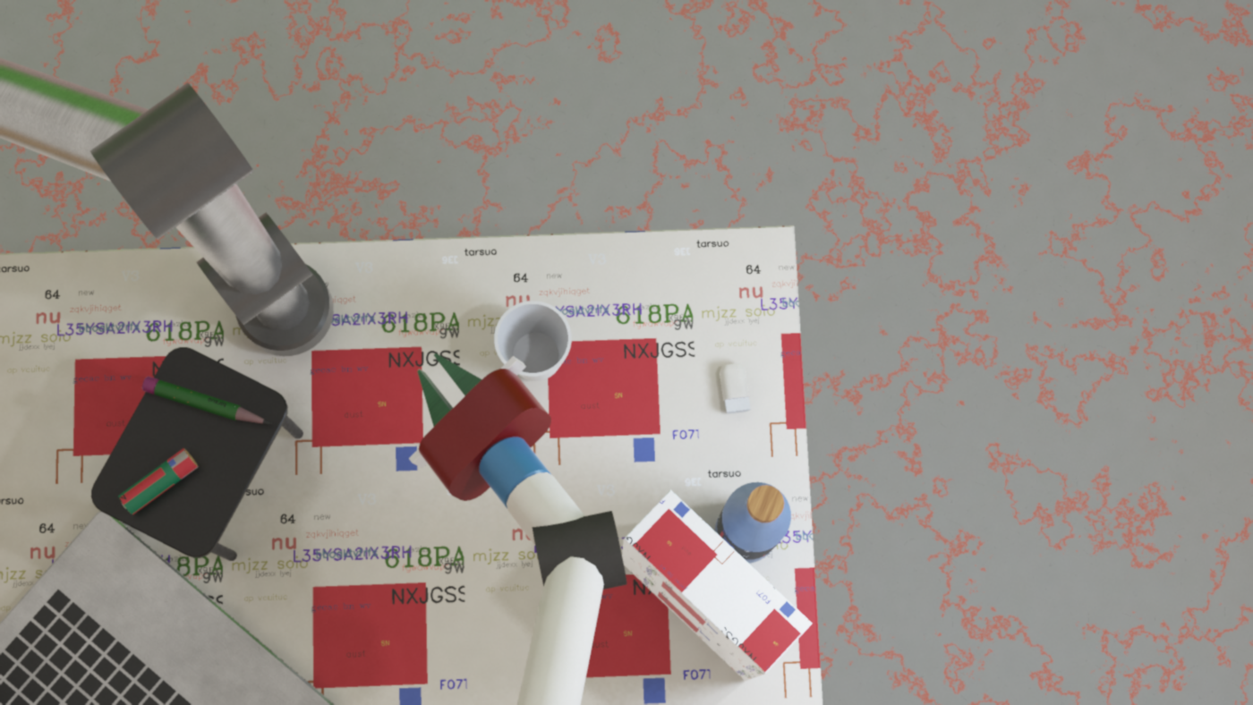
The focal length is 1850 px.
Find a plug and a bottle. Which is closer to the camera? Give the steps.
Plug: pixel (735, 388), depth ~ 178.2 cm
Bottle: pixel (754, 520), depth ~ 156.5 cm
Depths: 156.5 < 178.2
Answer: bottle
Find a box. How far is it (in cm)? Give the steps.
Position in the image: (711, 588)
Endpoints: (640, 522), (782, 655)
Size in pixels = sqrt((782 - 640)**2 + (655 - 522)**2) = 195 px
True size ~ 16.0 cm
Distance = focal length * true size / size in pixels = 1850 * 16.0 / 195 = 151.8 cm
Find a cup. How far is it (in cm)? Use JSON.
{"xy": [533, 338], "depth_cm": 180.4}
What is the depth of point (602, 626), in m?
1.75
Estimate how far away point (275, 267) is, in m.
1.58
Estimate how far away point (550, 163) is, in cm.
257.3
